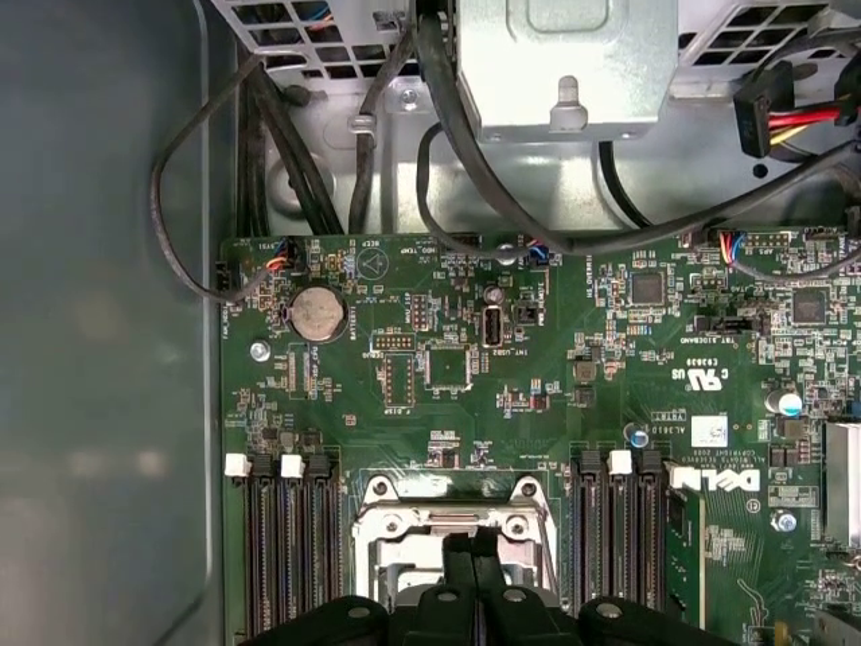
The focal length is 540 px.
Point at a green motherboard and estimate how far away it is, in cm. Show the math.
Pixel: (665, 393)
Endpoints: (223, 439), (851, 440)
Size in pixels = sqrt((851 - 223)^2 + (440 - 439)^2) = 628 px
Real size: about 22.6 cm
Depth = focal length * real size / size in pixels = 540 * 22.6 / 628 = 19.4 cm
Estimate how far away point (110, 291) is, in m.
0.146
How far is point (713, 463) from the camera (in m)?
0.195
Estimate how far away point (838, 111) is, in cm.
14.3
